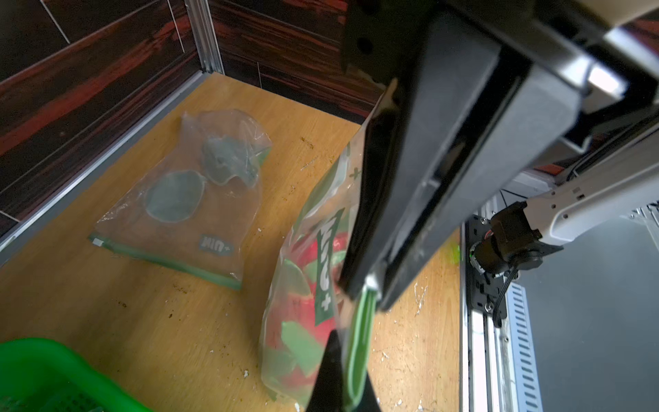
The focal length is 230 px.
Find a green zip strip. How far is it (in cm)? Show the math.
Pixel: (220, 279)
Edges: (88, 237), (240, 286)
Apparent size = √((240 - 88)² + (286 - 237)²) = 160 px
Real size ≈ 25.4 cm
Depth = focal length · real size / apparent size = 230 · 25.4 / 160 = 36.5 cm
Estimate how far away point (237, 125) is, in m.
0.42
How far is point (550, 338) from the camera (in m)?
0.42
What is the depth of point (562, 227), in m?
0.31
